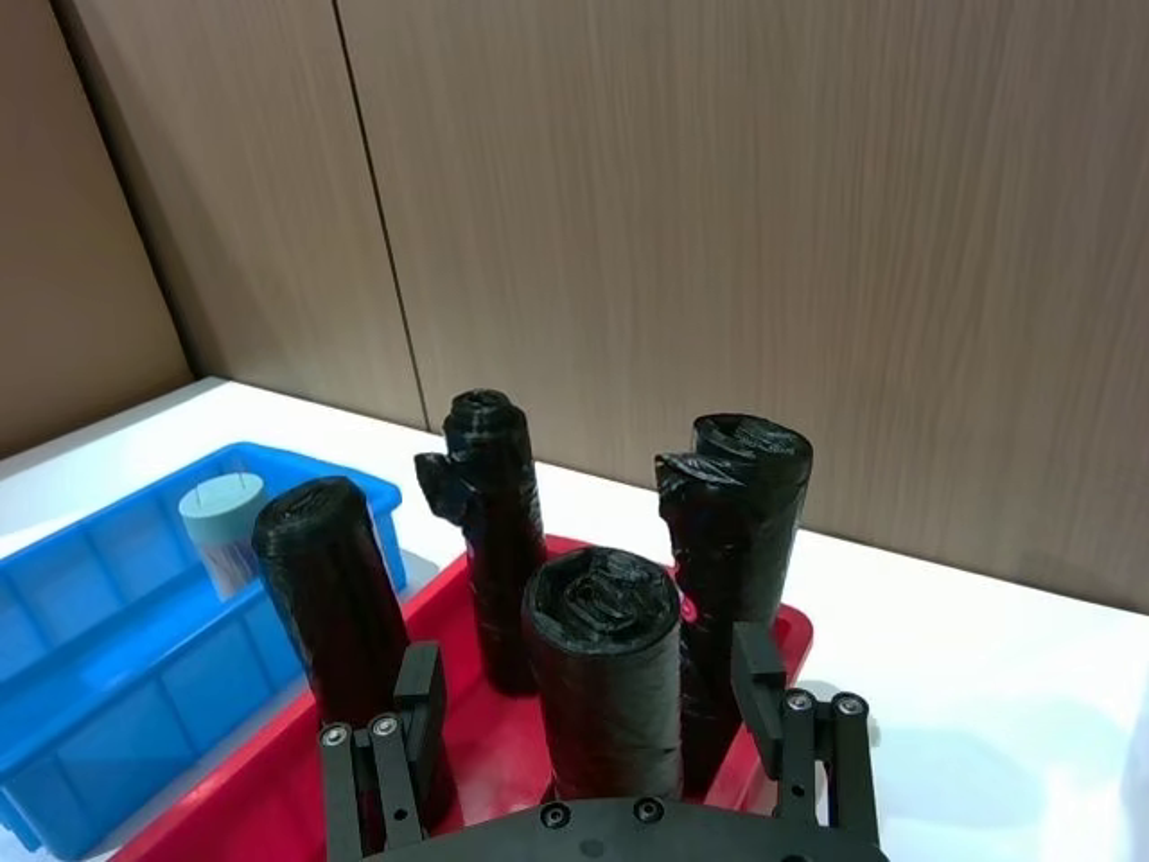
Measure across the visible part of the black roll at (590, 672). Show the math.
True span: about 3.9 cm
Edge pixels: (535, 674), (676, 671)
Span in pixels = sqrt((676 - 535)^2 + (674 - 671)^2) = 141 px
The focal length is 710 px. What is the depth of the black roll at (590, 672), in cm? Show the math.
Distance from the camera = focal length * true span / span in pixels = 710 * 3.9 / 141 = 19.6 cm
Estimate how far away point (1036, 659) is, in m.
0.364
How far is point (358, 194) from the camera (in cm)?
59.4
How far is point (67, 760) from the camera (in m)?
0.301
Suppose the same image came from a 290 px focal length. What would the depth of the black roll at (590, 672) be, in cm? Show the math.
Distance from the camera = focal length * true span / span in pixels = 290 * 3.9 / 141 = 8.0 cm
